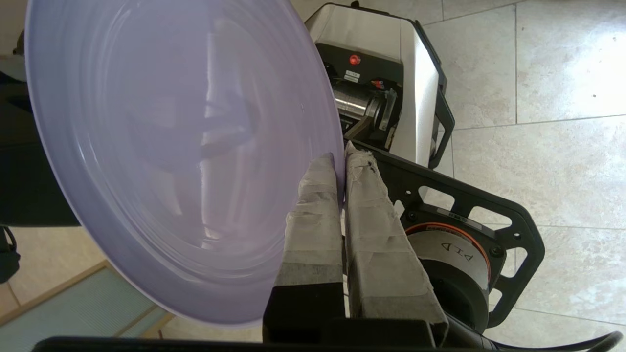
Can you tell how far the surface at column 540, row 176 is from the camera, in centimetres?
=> 94.2 cm
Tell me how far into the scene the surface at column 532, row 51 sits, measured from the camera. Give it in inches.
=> 33.5 in
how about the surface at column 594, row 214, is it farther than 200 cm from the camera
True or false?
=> False
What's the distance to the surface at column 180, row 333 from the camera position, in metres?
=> 2.143 m
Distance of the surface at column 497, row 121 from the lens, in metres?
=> 0.948 m
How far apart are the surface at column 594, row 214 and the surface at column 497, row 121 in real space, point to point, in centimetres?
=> 38.5 cm
